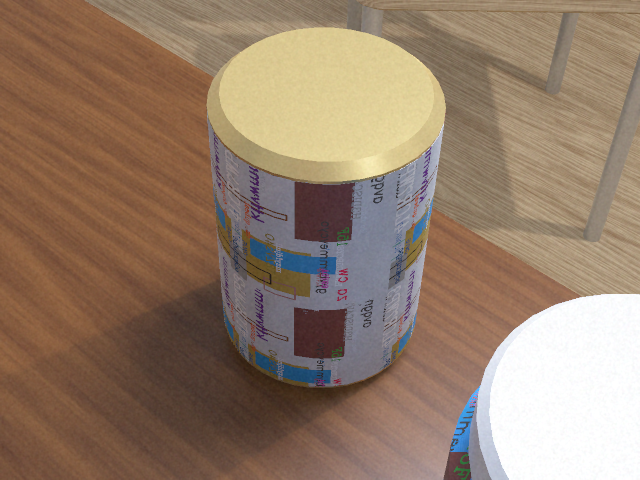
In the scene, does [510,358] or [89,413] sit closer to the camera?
[510,358]

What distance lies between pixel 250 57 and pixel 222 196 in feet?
0.148

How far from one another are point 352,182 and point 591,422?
0.411 ft

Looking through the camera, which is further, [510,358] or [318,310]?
[318,310]

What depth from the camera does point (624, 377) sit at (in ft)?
0.582

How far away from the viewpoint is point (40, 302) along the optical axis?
38.3cm

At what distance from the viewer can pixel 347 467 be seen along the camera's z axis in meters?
0.335

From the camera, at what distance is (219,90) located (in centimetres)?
30.0

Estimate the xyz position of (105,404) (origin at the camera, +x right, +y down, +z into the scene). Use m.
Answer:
(-0.077, 0.059, 0.351)

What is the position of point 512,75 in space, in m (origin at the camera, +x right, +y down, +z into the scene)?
(0.369, -0.315, 1.876)

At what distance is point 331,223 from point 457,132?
149.9cm

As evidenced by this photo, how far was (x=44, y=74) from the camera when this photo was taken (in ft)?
1.580

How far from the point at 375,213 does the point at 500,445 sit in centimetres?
13.3

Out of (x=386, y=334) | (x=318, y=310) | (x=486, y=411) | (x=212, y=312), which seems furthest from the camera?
(x=212, y=312)

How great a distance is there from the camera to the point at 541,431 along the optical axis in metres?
0.169

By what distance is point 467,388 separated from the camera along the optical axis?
0.359 meters

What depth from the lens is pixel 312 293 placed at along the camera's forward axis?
0.314 m
